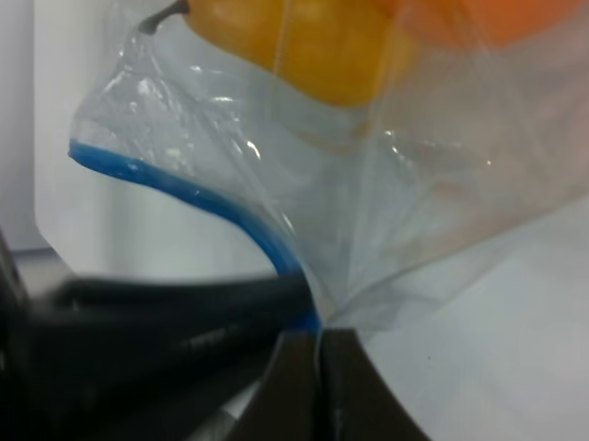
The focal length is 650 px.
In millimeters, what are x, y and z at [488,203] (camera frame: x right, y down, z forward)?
(70, -6, 234)

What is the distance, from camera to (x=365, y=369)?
9.9 cm

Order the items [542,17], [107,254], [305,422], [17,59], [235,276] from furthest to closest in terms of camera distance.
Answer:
[17,59] > [107,254] > [235,276] > [542,17] > [305,422]

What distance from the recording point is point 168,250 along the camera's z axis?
448mm

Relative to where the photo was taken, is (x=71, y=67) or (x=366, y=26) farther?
(x=71, y=67)

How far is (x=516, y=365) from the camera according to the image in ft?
0.785

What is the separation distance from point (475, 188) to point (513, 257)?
2.8 centimetres

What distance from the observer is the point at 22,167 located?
711mm

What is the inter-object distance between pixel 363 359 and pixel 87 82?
0.492 metres

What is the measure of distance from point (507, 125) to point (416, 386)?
0.389 feet

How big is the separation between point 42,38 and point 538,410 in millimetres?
560

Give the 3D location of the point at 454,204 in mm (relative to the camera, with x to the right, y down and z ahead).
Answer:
(60, -6, 242)

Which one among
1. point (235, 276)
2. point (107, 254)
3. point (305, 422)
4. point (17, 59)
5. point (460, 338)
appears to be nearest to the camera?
point (305, 422)

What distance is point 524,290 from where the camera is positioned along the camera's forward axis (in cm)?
23.4

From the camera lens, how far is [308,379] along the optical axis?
9.6 cm

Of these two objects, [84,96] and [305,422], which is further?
[84,96]

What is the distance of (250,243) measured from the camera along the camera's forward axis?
367mm

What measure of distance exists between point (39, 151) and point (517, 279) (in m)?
0.540

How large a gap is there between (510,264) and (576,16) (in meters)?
0.087

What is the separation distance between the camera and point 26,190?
0.717m

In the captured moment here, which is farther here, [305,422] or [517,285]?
[517,285]

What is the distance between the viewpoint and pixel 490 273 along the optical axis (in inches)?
9.57

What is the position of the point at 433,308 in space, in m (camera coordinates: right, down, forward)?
(0.056, 0.036, 0.265)
